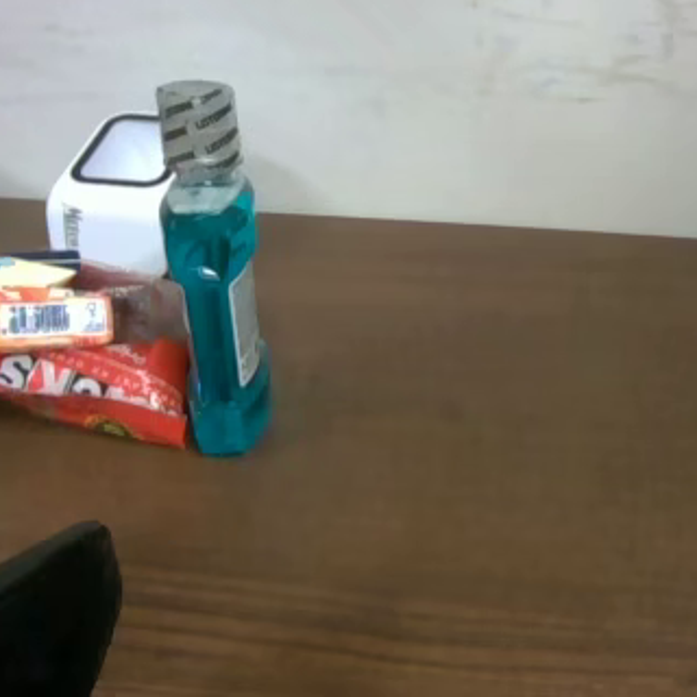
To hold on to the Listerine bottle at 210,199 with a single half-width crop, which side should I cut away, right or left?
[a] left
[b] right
b
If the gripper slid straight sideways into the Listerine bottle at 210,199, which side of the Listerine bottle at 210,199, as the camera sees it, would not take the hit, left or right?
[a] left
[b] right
a
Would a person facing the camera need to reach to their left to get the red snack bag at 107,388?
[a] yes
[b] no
b
